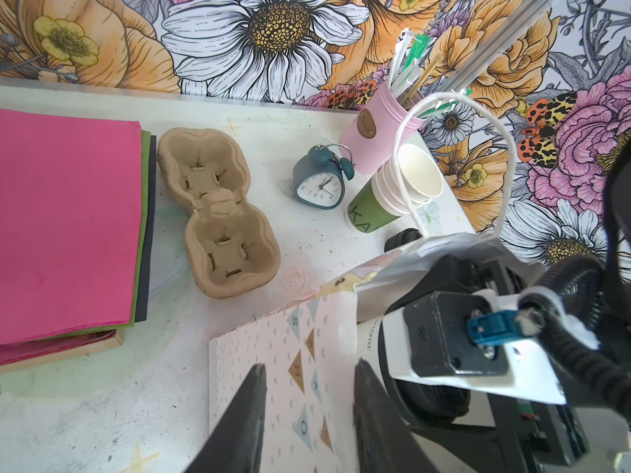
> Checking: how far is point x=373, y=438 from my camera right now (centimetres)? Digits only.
7.2
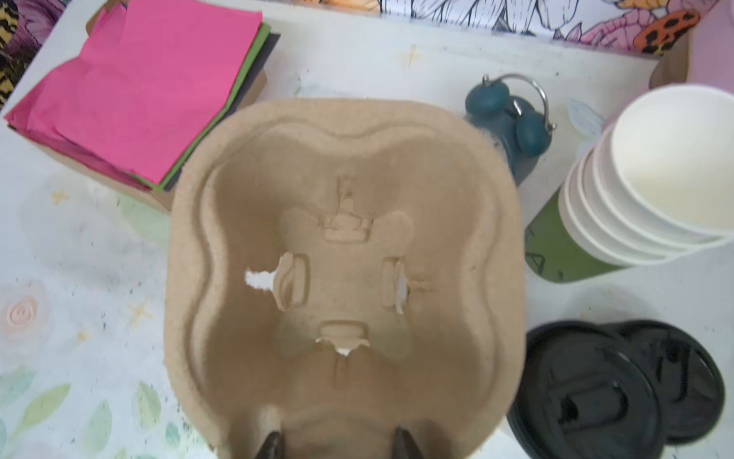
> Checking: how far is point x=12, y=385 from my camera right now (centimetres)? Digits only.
28.9
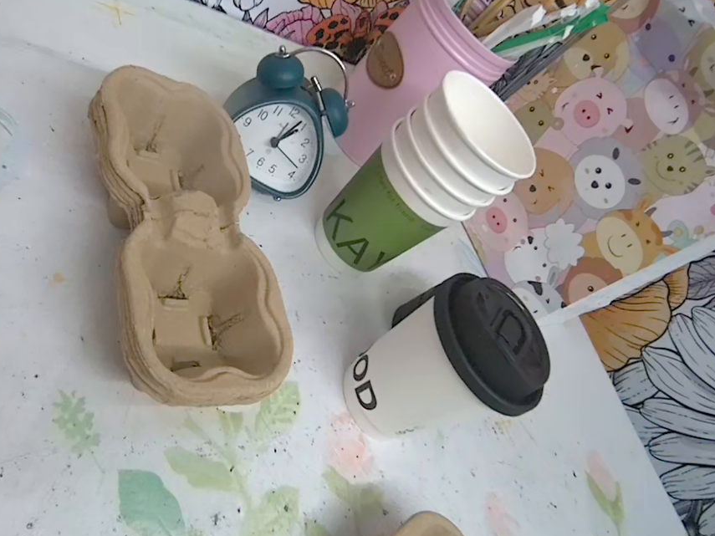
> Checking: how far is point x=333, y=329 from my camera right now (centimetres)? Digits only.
45.9
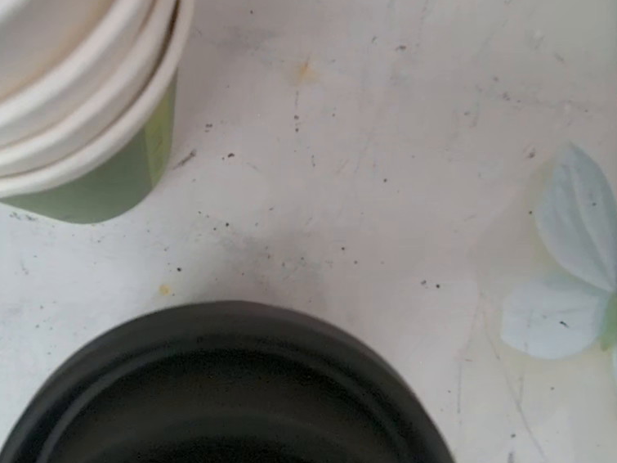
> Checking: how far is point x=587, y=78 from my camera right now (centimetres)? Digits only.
25.9
